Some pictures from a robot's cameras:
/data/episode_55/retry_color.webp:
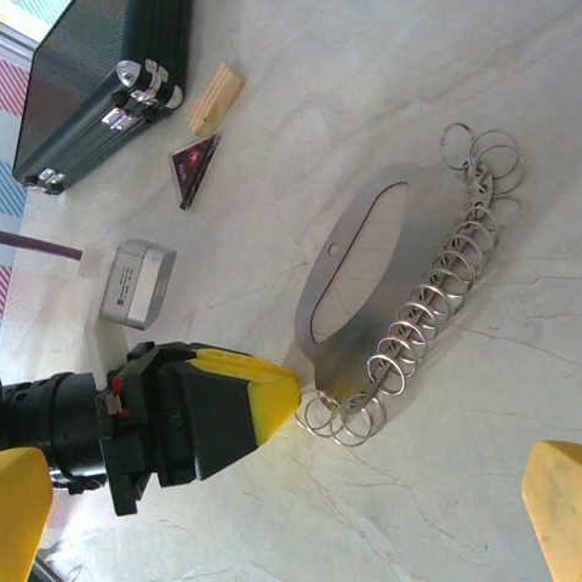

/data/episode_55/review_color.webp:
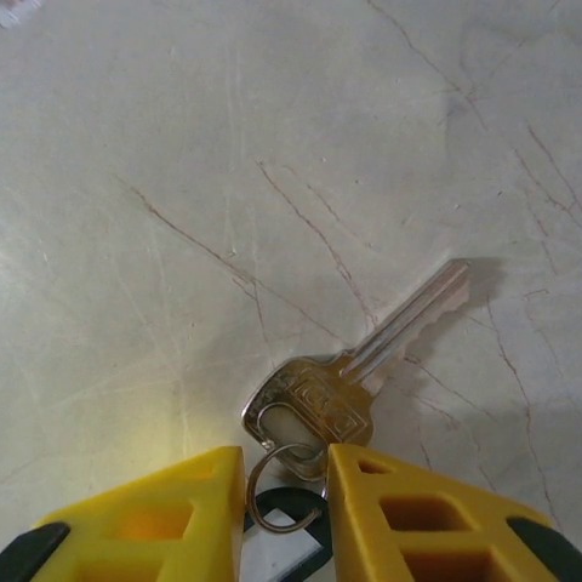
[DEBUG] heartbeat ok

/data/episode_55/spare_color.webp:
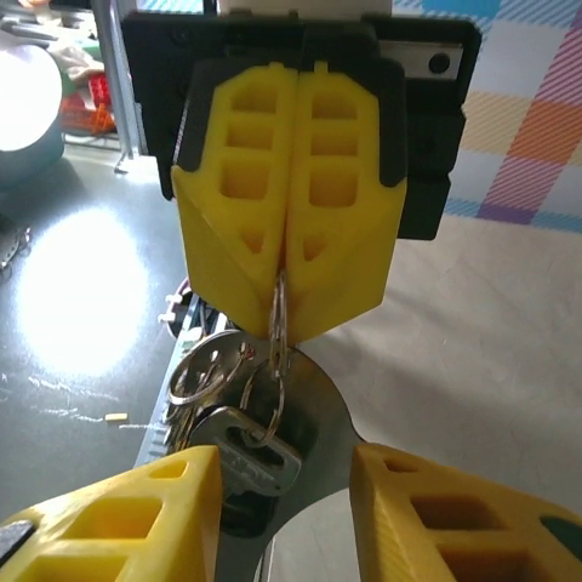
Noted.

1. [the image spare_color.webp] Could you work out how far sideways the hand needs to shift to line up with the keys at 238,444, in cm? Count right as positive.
-1.0
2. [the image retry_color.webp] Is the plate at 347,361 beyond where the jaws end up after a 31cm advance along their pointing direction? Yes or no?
no
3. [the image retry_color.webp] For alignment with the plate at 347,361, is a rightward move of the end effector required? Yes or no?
yes
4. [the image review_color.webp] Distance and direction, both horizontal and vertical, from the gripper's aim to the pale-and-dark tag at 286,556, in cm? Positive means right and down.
(0.0, 2.4)
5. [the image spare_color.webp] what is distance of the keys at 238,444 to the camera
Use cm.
10.6
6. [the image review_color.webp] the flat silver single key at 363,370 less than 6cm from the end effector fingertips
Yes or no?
yes
